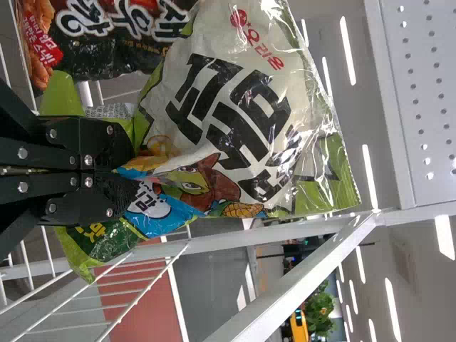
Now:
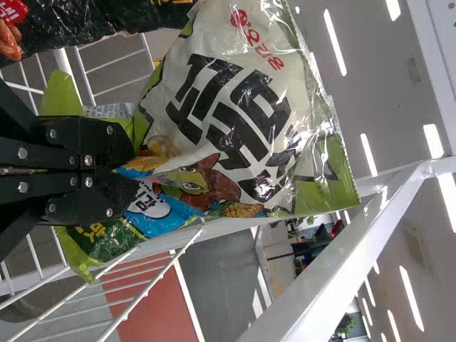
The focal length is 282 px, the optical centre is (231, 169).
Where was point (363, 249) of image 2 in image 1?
[292, 294]
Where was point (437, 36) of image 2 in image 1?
[400, 110]
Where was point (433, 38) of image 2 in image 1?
[396, 110]
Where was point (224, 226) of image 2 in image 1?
[207, 244]
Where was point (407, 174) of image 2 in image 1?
[359, 223]
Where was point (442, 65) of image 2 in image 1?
[401, 133]
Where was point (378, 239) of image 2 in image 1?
[310, 285]
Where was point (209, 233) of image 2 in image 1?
[194, 248]
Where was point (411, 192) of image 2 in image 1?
[357, 240]
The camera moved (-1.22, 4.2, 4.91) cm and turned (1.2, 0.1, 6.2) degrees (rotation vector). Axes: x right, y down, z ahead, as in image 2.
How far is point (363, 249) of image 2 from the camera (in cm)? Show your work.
Match in image 1: (292, 294)
Lens distortion: small
Without the rotation = (292, 294) rotated by (-1.2, -0.1, -6.2) degrees = (306, 294)
Disparity in x = 306 - 363 = -57 px
Pixels from centre = 306 - 231 = 75 px
Depth = (focal length * move right - pixels from centre * move ahead) / disparity = (282 * (-1.22) - 75 * 4.91) / (-57) = (-344.04 - 368.25) / (-57) = -712.29 / (-57) = 12.5 cm
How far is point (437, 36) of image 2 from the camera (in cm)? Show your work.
Match in image 1: (400, 110)
Lens distortion: small
Without the rotation = (400, 110) rotated by (-1.2, -0.1, -6.2) degrees = (392, 98)
Disparity in y = 98 - 36 = 62 px
Pixels from centre = 98 - 169 = -71 px
Depth = (focal length * move down - pixels from centre * move ahead) / disparity = (282 * 4.2 - (-71) * 4.91) / 62 = (1184.4 - (-348.61)) / 62 = 1533.01 / 62 = 24.7 cm
